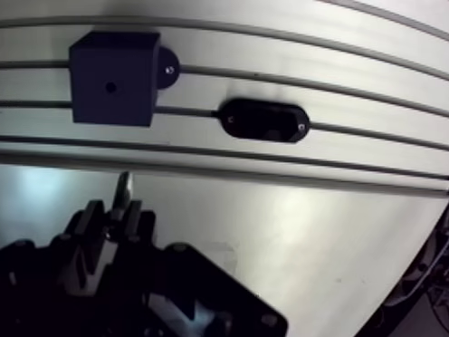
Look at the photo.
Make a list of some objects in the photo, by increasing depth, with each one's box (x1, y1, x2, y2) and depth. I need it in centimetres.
1. dark blue box: [69, 32, 159, 127]; 28.9 cm
2. black oval plastic part: [157, 46, 180, 90]; 34.1 cm
3. black oval plastic part: [215, 99, 310, 143]; 37.0 cm

